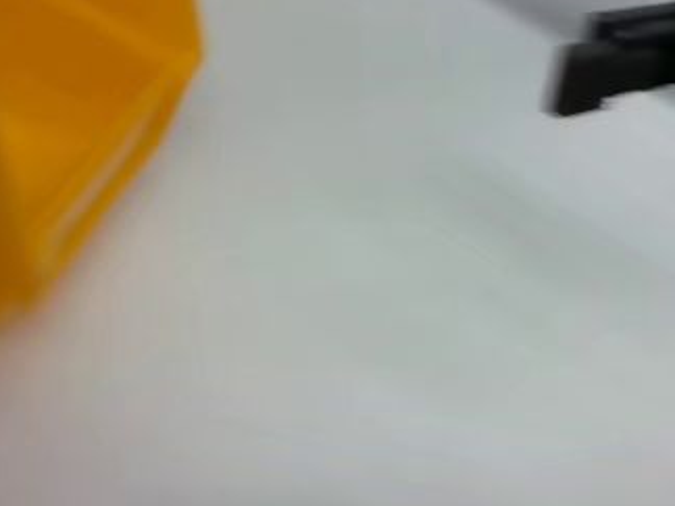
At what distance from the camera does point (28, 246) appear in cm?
33.3 centimetres
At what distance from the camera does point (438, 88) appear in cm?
61.6 centimetres
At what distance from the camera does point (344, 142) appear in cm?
54.9 centimetres
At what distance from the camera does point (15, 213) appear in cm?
32.3 centimetres
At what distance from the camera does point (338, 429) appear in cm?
42.7 centimetres
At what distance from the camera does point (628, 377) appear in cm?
51.8 centimetres
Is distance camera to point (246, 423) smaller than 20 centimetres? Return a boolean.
false
